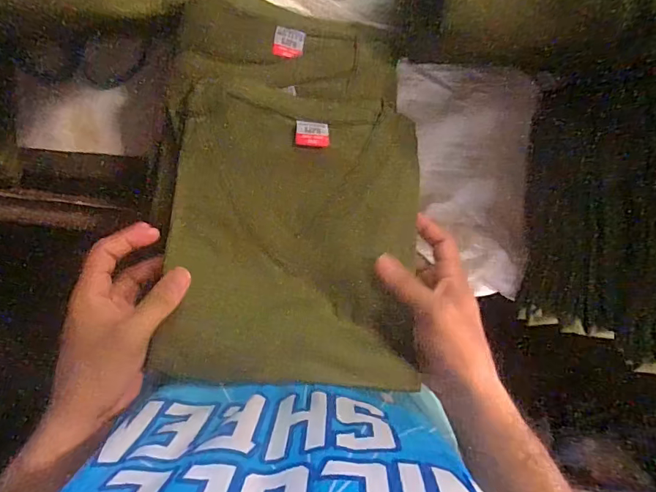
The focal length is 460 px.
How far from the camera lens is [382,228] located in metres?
0.423

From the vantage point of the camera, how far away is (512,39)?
516mm

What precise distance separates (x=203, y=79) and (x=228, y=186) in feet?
0.332

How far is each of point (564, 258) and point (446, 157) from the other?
176 millimetres

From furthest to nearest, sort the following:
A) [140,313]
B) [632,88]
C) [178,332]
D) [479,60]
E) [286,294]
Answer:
[479,60], [632,88], [286,294], [178,332], [140,313]

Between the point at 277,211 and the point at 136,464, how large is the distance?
0.236 m

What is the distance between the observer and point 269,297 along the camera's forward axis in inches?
16.00

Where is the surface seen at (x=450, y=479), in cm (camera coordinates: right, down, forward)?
(7.0, 13.5, 27.0)

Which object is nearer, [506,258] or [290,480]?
[290,480]

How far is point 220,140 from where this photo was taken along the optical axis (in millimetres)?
413

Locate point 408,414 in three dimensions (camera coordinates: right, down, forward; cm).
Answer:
(6.4, 13.6, 37.3)

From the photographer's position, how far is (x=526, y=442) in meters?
0.373

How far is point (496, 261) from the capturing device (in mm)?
571

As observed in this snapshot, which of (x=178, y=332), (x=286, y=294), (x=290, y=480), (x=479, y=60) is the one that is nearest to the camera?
(x=290, y=480)

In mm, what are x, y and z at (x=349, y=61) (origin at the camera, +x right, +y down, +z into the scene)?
(20, -183, 456)

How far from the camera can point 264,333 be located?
0.397 metres

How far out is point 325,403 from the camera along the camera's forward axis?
0.333m

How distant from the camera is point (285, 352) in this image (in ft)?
1.295

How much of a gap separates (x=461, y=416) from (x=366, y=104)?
11.50 inches

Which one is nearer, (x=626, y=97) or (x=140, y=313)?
(x=140, y=313)

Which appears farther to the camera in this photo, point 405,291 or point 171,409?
point 405,291

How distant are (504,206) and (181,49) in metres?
0.410

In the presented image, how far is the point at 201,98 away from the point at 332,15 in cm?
17.4
